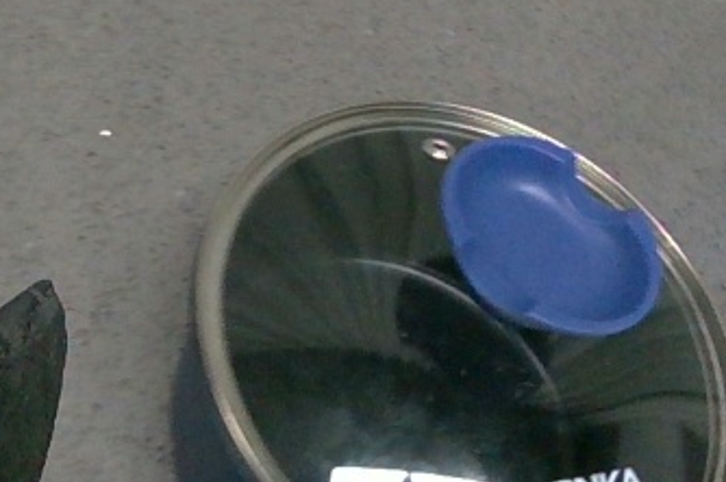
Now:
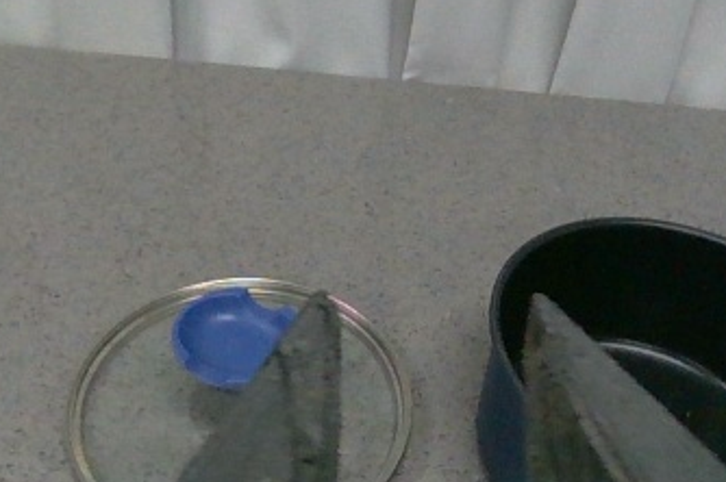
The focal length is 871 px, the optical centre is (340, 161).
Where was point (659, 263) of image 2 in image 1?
hidden
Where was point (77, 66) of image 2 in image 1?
out of view
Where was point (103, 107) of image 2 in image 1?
out of view
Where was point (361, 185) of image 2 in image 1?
out of view
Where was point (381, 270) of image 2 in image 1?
[101, 116]
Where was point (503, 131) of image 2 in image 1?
out of view
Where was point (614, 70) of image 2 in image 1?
out of view
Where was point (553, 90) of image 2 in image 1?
out of view
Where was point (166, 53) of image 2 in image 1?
out of view
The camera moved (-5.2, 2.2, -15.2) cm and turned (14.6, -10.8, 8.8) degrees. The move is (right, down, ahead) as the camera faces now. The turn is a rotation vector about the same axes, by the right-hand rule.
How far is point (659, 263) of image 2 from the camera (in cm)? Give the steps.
Same point in image 1: hidden, so can't triangulate
Depth by eye ≈ 44.9 cm
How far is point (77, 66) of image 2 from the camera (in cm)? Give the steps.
Same point in image 1: out of view, so can't triangulate
Depth by eye ≈ 72.8 cm
